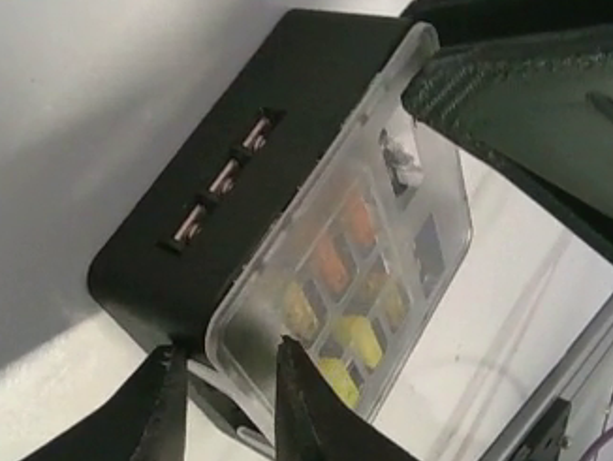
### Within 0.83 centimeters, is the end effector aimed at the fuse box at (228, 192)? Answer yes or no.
no

